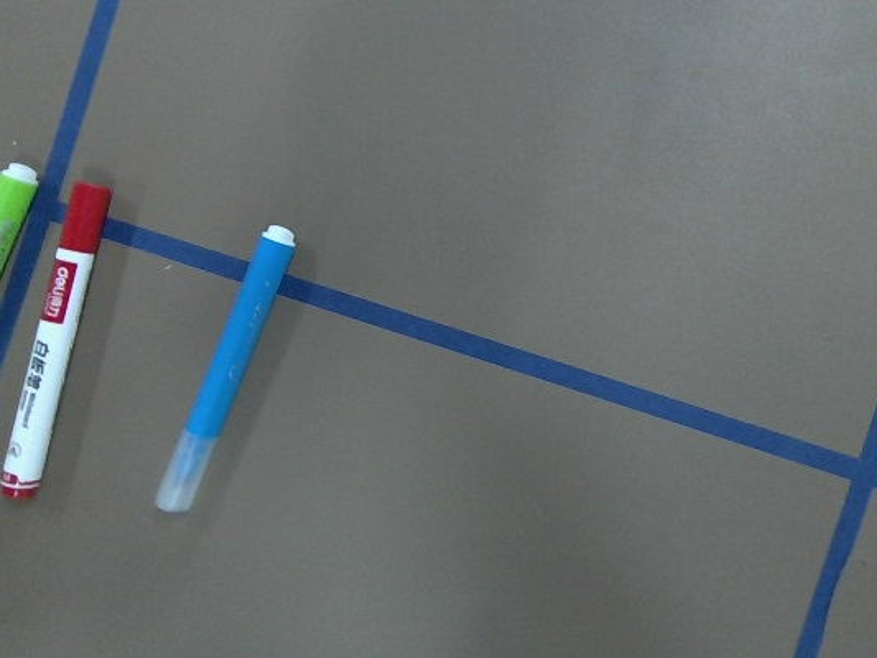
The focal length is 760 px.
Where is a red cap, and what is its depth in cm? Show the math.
Pixel: (89, 201)
Opposite edges: (77, 250), (94, 184)
Span in pixels = √((94 - 77)² + (250 - 184)²) = 68 px
True span ≈ 3.0 cm
Distance = focal length · true span / span in pixels = 760 · 3.0 / 68 = 33.5 cm
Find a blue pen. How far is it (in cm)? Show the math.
Pixel: (218, 393)
Opposite edges: (169, 511), (284, 229)
Span in pixels = √((284 - 169)² + (511 - 229)²) = 305 px
True span ≈ 13.5 cm
Distance = focal length · true span / span in pixels = 760 · 13.5 / 305 = 33.6 cm
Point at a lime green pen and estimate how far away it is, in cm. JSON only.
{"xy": [20, 176], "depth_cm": 34.1}
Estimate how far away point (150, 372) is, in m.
0.35
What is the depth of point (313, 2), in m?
0.35
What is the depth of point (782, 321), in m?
0.34
